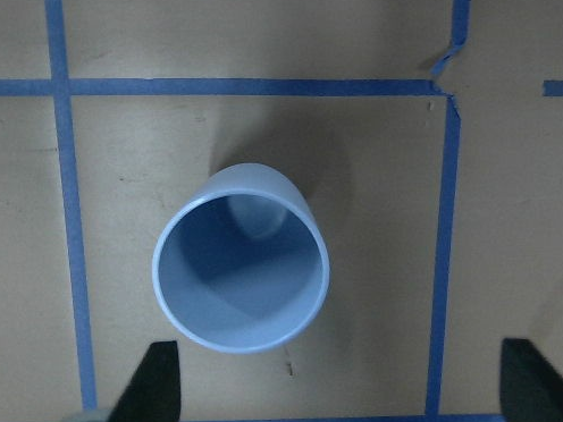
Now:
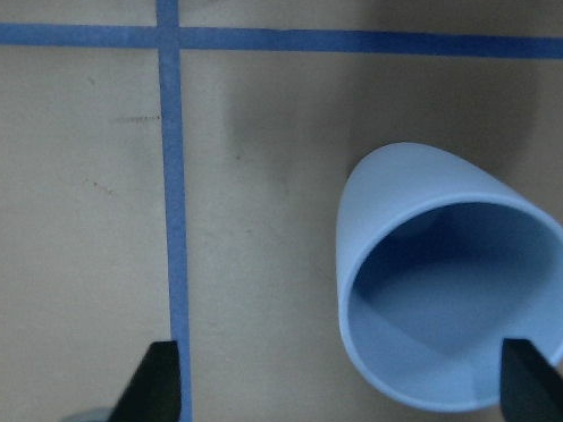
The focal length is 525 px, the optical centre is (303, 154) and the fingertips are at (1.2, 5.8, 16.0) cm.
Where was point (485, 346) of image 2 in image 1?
[284, 310]
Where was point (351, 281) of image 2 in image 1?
[158, 254]
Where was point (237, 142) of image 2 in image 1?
[120, 167]
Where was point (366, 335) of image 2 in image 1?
[189, 302]
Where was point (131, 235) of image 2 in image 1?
[38, 245]
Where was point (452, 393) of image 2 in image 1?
[249, 341]
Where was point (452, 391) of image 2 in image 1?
[249, 340]
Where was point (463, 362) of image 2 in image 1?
[265, 321]
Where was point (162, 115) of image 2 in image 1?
[59, 147]
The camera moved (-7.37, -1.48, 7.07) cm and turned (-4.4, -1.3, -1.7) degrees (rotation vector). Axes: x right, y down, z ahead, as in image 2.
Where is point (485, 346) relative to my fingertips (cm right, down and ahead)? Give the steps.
Match in image 1: (284, 310)
Lens distortion: small
With the camera's turn undone = (284, 310) rotated by (4.4, 1.3, 1.7) degrees = (292, 266)
Shift in x = 292 - 485 = -193 px
Pixels from centre = 292 - 303 = -11 px
Depth = (focal length × move right - pixels from centre × move ahead) / shift = (525 × (-7.37) - (-11) × 7.07) / (-193) = (-3869.25 - (-77.77)) / (-193) = -3791.48 / (-193) = 19.6 cm
Right of the camera = (x - centre x) × depth / focal length = (485 - 303) × 19.6 / 525 = 6.8 cm
Down from the camera = (y - centre y) × depth / focal length = (346 - 154) × 19.6 / 525 = 7.2 cm
Offset = (right, down, depth) - fingertips = (6.8, 7.2, 19.6) - (1.2, 5.8, 16.0) = (5.6, 1.4, 3.6) cm
Between the fingers? no
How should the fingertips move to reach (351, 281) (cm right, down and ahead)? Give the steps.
Match in image 1: (158, 254)
Lens distortion: small
With the camera's turn undone = (158, 254) rotated by (4.4, 1.3, 1.7) degrees = (170, 208)
Shift in x = 170 - 351 = -181 px
Pixels from centre = 170 - 303 = -133 px
Depth = (focal length × move right - pixels from centre × move ahead) / shift = (525 × (-7.37) - (-133) × 7.07) / (-181) = (-3869.25 - (-940.31)) / (-181) = -2928.94 / (-181) = 16.2 cm
Right of the camera = (x - centre x) × depth / focal length = (351 - 303) × 16.2 / 525 = 1.5 cm
Down from the camera = (y - centre y) × depth / focal length = (281 - 154) × 16.2 / 525 = 3.9 cm
Offset = (right, down, depth) - fingertips = (1.5, 3.9, 16.2) - (1.2, 5.8, 16.0) = (0.3, -1.9, 0.2) cm
Between the fingers? no
